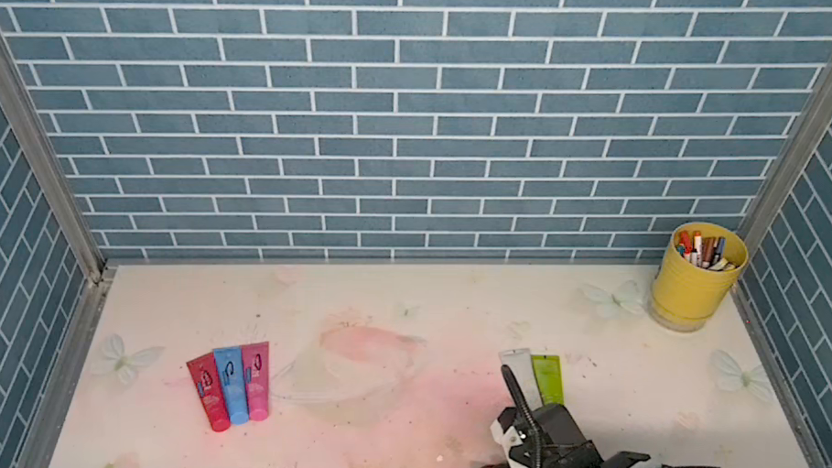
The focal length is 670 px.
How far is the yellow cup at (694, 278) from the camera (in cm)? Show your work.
Real size ≈ 11.7 cm
Endpoints: (657, 265), (731, 290)
Size in the image = √((731 − 657)² + (290 − 265)²) = 78 px
Distance from the camera = focal length × real size / size in the image = 670 × 11.7 / 78 = 100.5 cm
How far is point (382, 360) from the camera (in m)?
1.102
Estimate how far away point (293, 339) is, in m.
1.124
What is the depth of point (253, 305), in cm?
117.2
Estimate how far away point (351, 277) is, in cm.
121.4
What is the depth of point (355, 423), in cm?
102.1
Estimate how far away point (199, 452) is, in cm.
99.5
